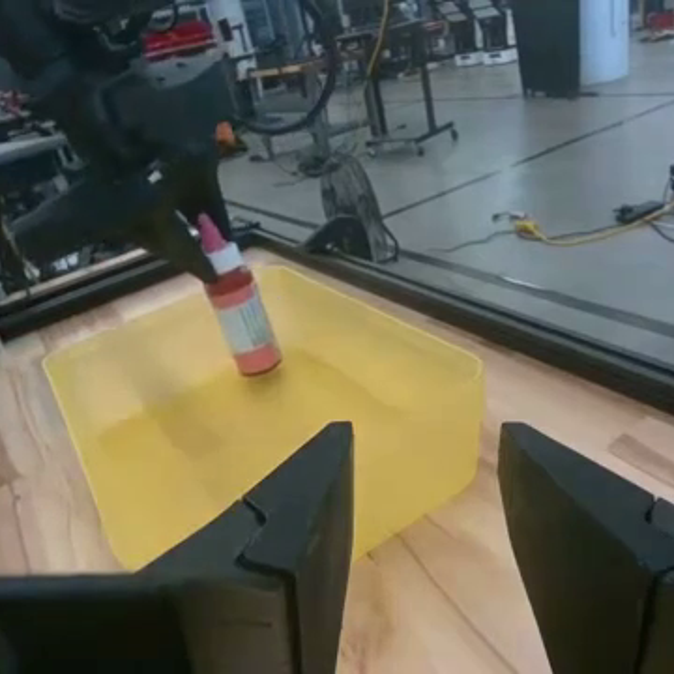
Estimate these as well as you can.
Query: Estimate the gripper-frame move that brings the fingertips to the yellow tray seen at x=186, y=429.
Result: 0.139 m left / 0.151 m down / 0.278 m forward.
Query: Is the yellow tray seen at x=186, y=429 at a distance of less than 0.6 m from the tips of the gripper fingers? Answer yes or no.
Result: Yes.
